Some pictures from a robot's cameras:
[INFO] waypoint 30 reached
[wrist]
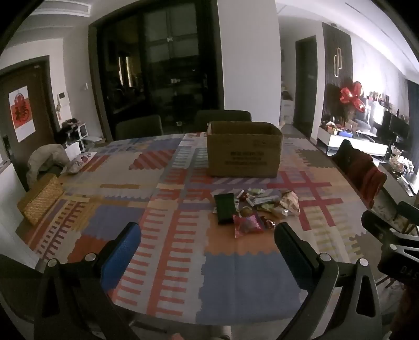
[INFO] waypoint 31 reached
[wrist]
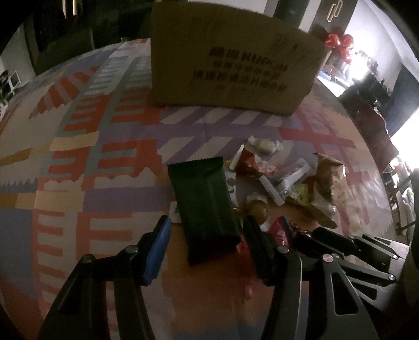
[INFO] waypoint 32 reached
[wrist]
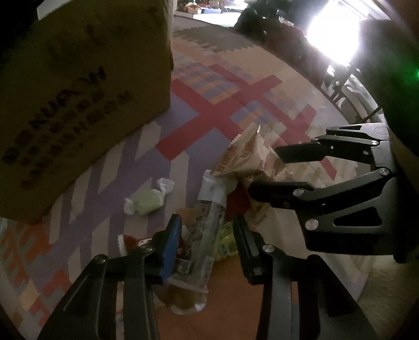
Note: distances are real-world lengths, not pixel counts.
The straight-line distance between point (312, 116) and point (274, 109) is 8.8 cm.
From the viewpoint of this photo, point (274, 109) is 20.9 cm away.
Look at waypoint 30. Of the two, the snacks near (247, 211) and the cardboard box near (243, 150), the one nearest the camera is the snacks.
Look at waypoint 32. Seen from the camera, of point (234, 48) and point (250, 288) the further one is point (234, 48).
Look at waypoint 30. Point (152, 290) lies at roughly 24.6 cm from the camera.
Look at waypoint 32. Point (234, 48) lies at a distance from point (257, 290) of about 42.1 cm.
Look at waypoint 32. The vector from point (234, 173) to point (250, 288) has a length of 11.5 cm.
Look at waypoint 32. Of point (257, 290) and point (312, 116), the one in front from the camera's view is point (257, 290).
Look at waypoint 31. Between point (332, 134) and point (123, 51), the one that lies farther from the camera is point (123, 51).
